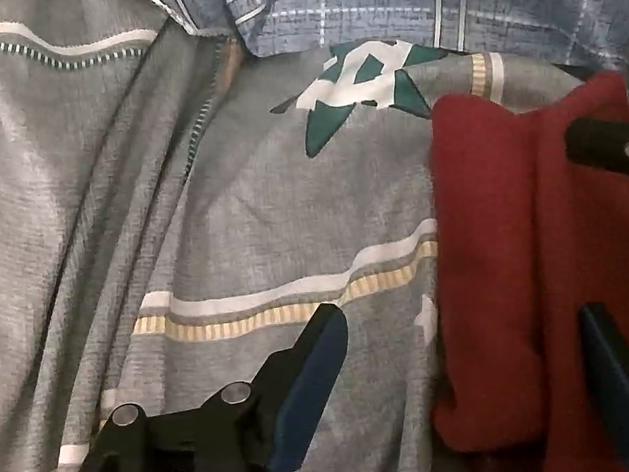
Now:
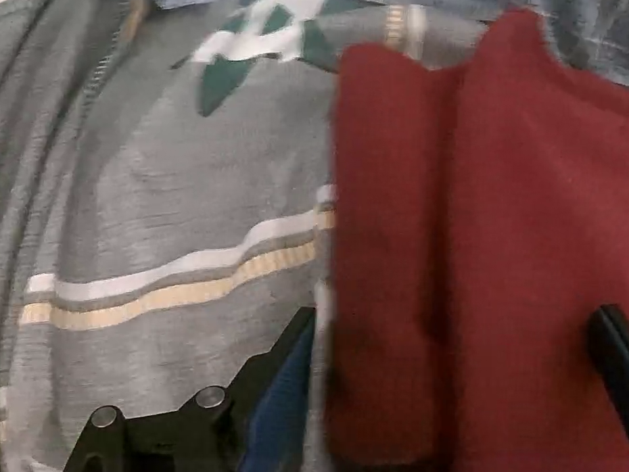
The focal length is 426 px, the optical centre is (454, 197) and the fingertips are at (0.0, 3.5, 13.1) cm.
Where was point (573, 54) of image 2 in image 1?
out of view
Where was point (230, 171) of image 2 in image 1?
[337, 205]
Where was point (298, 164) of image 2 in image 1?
[397, 199]
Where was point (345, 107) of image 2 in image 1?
[442, 151]
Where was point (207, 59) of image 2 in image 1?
[309, 105]
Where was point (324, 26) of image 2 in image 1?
[413, 75]
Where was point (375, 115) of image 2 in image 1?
[470, 159]
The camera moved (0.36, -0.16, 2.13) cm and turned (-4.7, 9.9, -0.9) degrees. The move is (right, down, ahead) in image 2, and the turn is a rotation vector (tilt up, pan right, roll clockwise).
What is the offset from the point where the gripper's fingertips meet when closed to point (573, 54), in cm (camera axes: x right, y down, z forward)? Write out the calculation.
In image 1: out of view, so can't triangulate
Depth by eye ≈ 24.6 cm
Right of the camera ≈ 7.4 cm
Down from the camera ≈ -8.9 cm
From the fingertips = (right, down, depth) − fingertips = (7.4, -8.9, 24.6) − (0.0, 3.5, 13.1) = (7.4, -12.4, 11.5) cm
If I closed now, would that point be between the fingertips? no
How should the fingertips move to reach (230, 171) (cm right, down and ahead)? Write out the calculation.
In image 1: (337, 205)
Lens distortion: too large to triangulate
Depth by eye ≈ 13.8 cm
Right of the camera ≈ -8.1 cm
Down from the camera ≈ -0.9 cm
From the fingertips = (right, down, depth) − fingertips = (-8.1, -0.9, 13.8) − (0.0, 3.5, 13.1) = (-8.1, -4.4, 0.7) cm
If I closed now, would that point be between the fingertips? no
